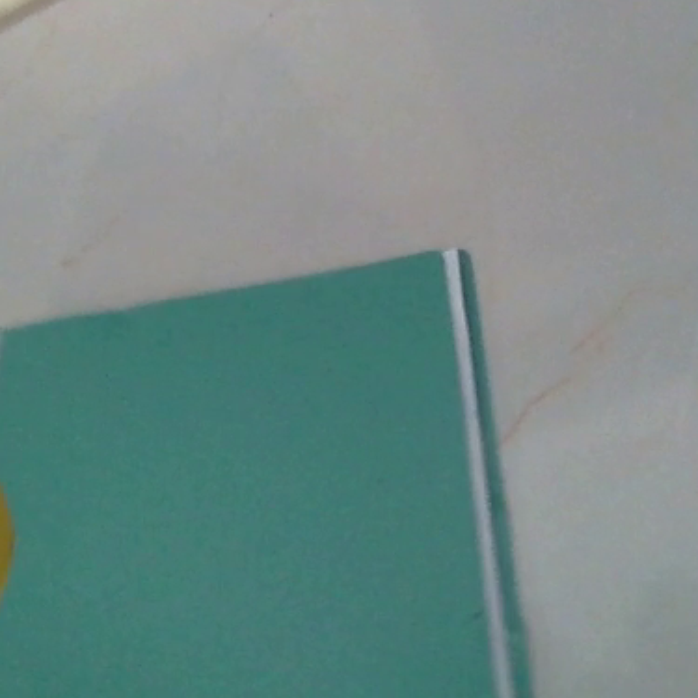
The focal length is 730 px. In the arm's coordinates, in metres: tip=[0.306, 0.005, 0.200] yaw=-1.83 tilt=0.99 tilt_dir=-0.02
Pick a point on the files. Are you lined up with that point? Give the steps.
Files: pixel (469, 442)
Where the gripper would land if lowered straight down: (550, 595)
Error right in the picture ≈ -0.026 m
Error up in the picture ≈ 0.054 m
Picture right, in the arm's axes = (cos(yaw), sin(yaw)) = (cos(-1.83), sin(-1.83)) = (-0.256, -0.967)
Picture up, in the arm's axes = (-sin(yaw), cos(yaw)) = (0.967, -0.256)
Move = error right × picture right + error up × picture up = -0.026 × (-0.256, -0.967) + 0.054 × (0.967, -0.256) = (0.059, 0.011) m
Goal = tip + move = (0.306, 0.005) + (0.059, 0.011) = (0.365, 0.016) m
Distance to move = √(0.059² + 0.011²) = 0.060 m
Lined up (within 0.02 m)? 0.060 ≥ 0.02, so no
